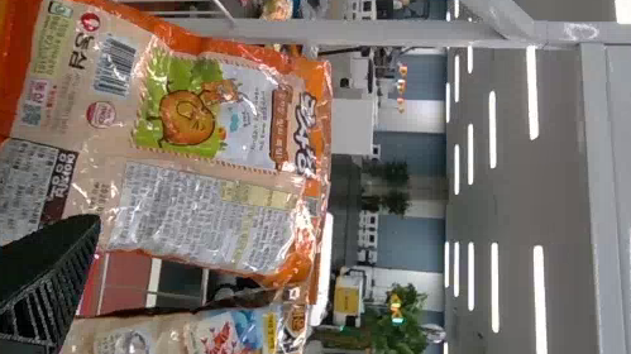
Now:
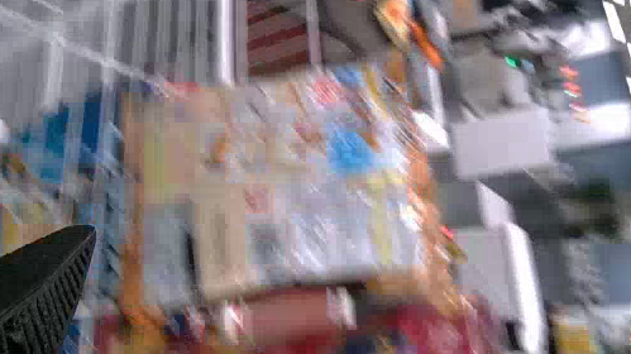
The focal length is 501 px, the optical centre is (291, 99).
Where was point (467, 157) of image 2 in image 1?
hidden
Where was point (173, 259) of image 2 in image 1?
out of view
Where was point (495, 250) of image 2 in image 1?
hidden
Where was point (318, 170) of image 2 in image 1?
out of view
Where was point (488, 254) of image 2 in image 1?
hidden
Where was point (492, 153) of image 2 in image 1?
hidden
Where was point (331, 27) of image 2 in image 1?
hidden
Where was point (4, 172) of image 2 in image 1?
out of view
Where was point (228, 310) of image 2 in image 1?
out of view
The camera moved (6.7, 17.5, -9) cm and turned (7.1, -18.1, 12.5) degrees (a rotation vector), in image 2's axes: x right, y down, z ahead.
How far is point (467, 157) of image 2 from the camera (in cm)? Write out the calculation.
Match in image 1: hidden, so can't triangulate
Estimated depth: about 501.9 cm
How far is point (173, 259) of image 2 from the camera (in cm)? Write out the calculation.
Match in image 1: out of view, so can't triangulate
Estimated depth: about 29.4 cm
